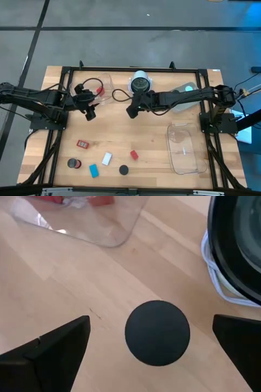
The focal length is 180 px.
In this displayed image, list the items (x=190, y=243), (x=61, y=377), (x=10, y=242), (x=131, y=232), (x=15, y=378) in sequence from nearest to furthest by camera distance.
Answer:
(x=15, y=378), (x=61, y=377), (x=190, y=243), (x=131, y=232), (x=10, y=242)

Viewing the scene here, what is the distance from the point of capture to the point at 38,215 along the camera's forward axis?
12.27 inches

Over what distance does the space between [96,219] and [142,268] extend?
11.9 centimetres

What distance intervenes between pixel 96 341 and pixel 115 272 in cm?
9.9

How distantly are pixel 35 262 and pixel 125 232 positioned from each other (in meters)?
0.150

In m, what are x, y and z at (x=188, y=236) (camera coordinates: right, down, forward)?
(0.084, -0.083, 0.252)

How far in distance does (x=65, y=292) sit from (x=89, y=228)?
0.366ft

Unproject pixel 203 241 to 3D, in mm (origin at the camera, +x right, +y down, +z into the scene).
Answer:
(98, -71, 230)

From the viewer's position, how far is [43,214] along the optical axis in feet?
1.018

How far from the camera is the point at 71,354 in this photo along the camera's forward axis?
0.280ft

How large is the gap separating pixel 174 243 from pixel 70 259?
0.524ft

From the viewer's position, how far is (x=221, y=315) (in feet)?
0.328

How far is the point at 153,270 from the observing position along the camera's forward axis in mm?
245

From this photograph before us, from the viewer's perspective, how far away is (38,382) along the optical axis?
0.062 metres

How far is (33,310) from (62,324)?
51mm

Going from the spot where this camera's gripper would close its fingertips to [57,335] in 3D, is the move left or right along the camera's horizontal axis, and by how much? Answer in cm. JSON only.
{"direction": "left", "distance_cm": 4.7}

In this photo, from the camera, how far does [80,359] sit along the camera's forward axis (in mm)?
94

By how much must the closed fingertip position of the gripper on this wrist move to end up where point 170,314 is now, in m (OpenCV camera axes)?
(0.014, -0.004, 0.018)

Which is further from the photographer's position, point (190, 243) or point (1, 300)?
point (1, 300)

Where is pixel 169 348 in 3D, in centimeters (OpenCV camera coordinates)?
(2.6, 3.7, 11.9)

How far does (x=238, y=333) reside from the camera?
0.082 metres

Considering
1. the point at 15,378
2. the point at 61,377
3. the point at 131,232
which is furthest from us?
the point at 131,232

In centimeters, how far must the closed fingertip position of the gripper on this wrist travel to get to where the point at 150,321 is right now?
1.9

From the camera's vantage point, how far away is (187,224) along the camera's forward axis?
25.9cm

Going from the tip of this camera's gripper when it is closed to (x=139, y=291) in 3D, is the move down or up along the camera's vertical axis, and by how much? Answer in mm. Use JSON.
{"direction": "up", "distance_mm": 22}

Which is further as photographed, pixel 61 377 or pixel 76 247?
pixel 76 247

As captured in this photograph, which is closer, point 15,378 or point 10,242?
point 15,378
